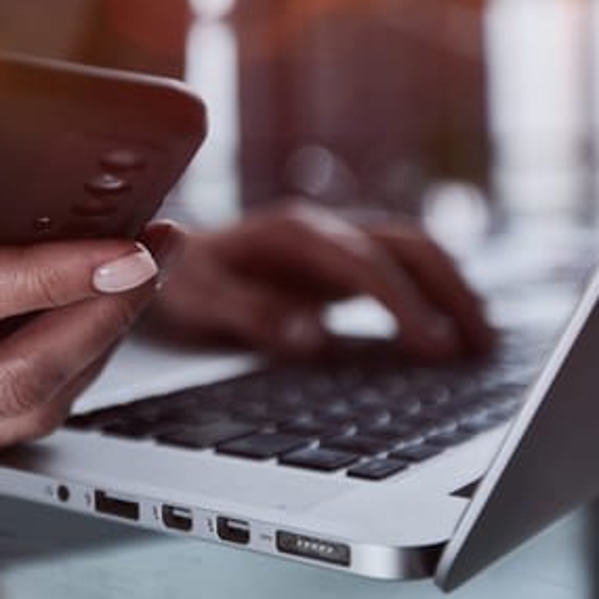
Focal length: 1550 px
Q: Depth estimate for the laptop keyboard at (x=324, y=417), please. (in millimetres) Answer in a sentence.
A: Relative to the camera, the laptop keyboard at (x=324, y=417) sits at a depth of 496 millimeters.
